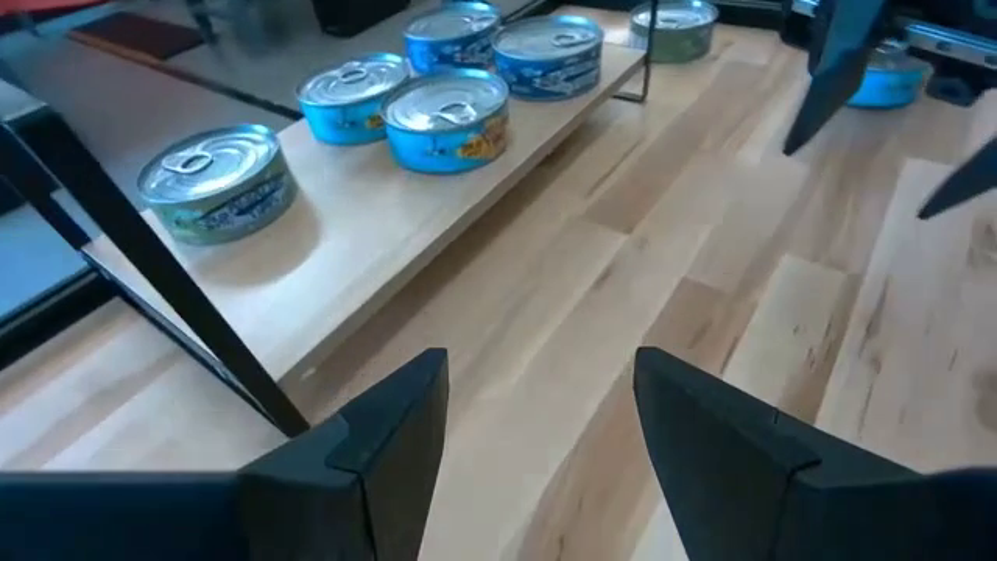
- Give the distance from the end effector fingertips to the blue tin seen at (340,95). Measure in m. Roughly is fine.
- 0.32 metres
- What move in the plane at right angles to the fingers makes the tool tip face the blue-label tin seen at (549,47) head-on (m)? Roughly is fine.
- right by 0.02 metres, then up by 0.09 metres
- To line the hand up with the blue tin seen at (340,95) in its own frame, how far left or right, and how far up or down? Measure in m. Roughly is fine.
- left by 0.13 metres, then up by 0.06 metres
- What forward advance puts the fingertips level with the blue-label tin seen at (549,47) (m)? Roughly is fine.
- 0.32 metres
